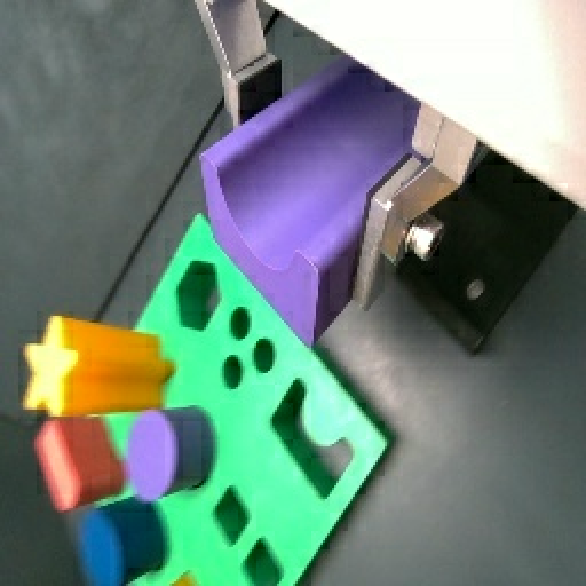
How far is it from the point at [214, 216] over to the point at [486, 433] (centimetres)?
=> 23.6 cm
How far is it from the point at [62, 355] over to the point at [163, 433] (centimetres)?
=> 8.1 cm
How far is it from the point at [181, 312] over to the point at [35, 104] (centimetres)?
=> 23.2 cm
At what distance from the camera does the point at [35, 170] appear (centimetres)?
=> 39.0 cm
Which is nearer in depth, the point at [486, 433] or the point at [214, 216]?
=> the point at [214, 216]
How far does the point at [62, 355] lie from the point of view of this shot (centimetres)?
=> 24.8 cm
